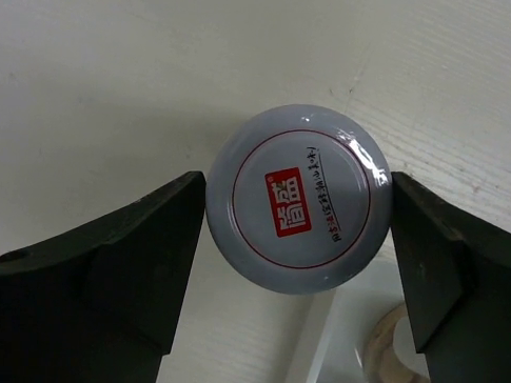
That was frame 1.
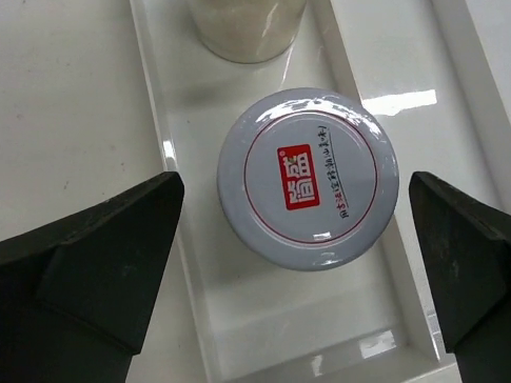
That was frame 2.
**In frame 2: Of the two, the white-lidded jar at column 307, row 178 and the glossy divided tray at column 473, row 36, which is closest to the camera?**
The white-lidded jar

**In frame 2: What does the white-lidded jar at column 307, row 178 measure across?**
6.0 cm

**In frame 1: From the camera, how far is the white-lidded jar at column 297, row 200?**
13.2 cm

